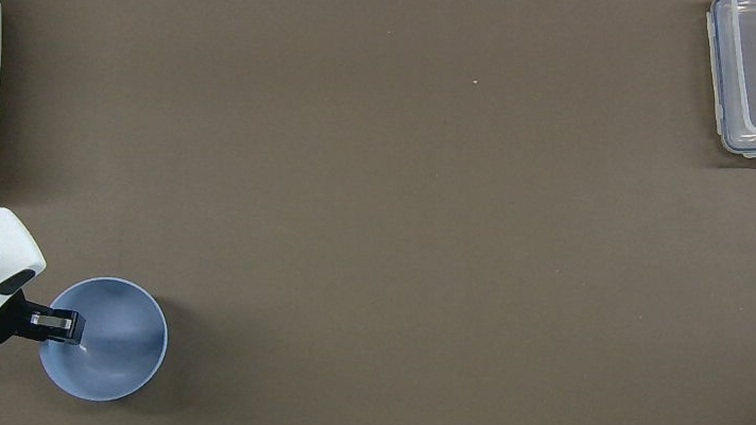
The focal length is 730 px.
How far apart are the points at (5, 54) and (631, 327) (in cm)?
82.0
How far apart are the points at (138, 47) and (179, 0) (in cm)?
7.7
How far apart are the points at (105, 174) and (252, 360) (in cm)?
28.9
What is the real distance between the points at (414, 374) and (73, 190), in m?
0.464
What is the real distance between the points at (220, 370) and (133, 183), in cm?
24.9
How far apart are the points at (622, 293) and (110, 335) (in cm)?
59.8
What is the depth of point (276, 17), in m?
0.896
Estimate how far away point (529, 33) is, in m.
0.889
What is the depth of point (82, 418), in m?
0.837
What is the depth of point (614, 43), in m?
0.891
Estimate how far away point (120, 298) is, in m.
0.837
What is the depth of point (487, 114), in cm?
88.2
